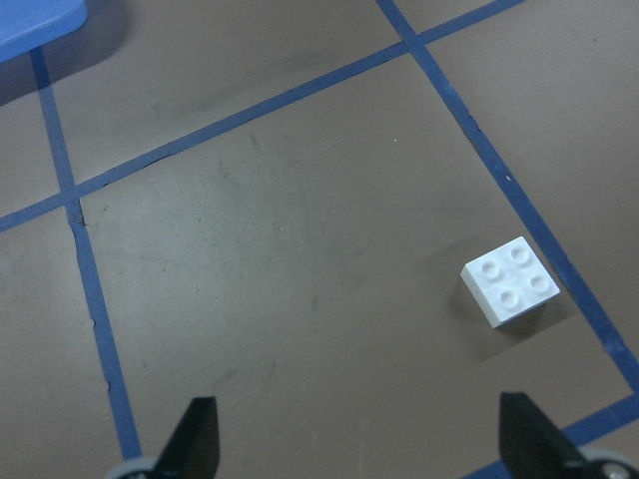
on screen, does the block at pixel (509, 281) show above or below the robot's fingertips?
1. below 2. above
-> 2
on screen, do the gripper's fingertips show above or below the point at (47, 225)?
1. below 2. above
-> 1
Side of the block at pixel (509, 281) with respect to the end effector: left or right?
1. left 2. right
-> 2
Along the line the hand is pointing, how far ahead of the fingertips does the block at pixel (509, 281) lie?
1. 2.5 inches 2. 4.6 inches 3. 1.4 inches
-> 1
